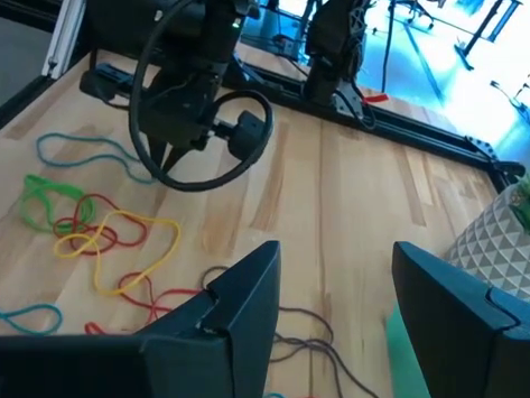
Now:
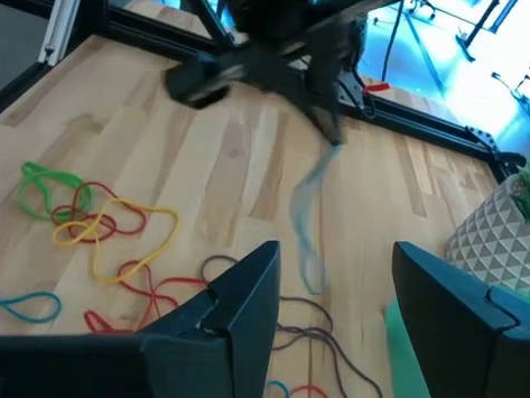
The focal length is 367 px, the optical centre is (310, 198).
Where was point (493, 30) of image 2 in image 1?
[491, 39]
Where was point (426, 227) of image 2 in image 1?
[426, 236]
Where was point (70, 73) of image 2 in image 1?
[72, 86]
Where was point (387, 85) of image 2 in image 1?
[385, 96]
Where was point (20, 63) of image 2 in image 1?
[25, 75]
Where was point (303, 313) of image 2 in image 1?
[303, 324]
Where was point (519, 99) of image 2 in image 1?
[518, 107]
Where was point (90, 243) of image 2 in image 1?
[91, 255]
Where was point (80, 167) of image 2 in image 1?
[81, 179]
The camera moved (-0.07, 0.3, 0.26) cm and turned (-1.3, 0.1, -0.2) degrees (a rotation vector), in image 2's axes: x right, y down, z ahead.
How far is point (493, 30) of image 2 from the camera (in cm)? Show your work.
Same point in image 1: (491, 39)
Lens distortion: small
Corrected for the turn = (491, 39) rotated by (1.3, -0.1, 0.2) degrees = (493, 30)
Parallax in x = 493 - 493 = 0 px, too small to triangulate
Depth by eye ≈ 432.2 cm
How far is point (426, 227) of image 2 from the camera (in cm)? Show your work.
Same point in image 1: (426, 236)
Lens distortion: small
Corrected for the turn = (426, 236) rotated by (1.3, -0.1, 0.2) degrees = (425, 228)
Parallax in x = 425 - 426 = -1 px, too small to triangulate
Depth by eye ≈ 51.4 cm
